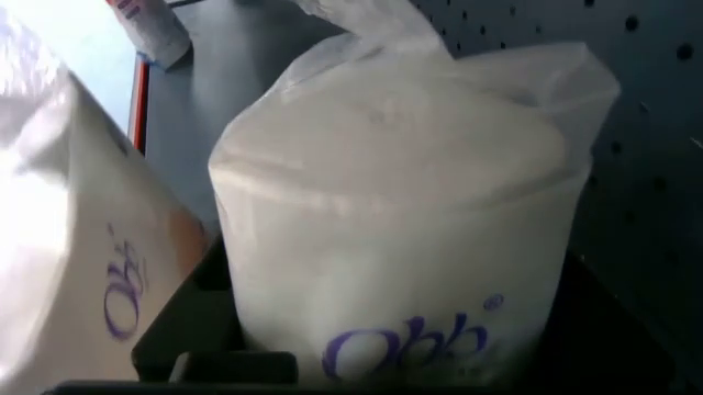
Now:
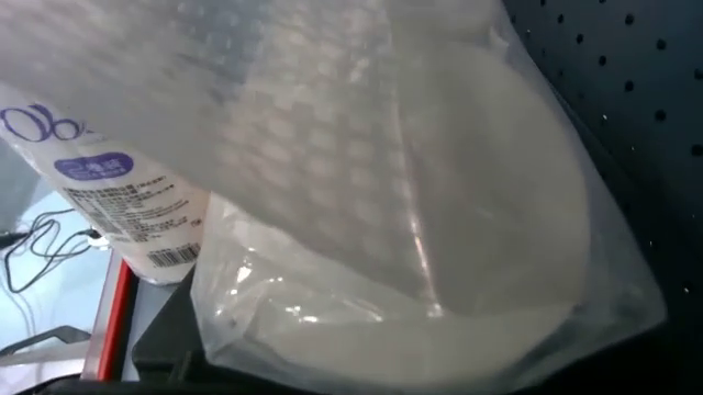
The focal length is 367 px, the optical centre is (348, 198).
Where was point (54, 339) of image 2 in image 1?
out of view
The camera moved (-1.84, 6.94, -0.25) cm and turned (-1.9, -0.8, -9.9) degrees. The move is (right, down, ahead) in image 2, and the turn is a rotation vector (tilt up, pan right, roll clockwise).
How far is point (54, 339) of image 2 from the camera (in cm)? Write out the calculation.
In image 1: out of view, so can't triangulate
Depth ≈ 91.9 cm
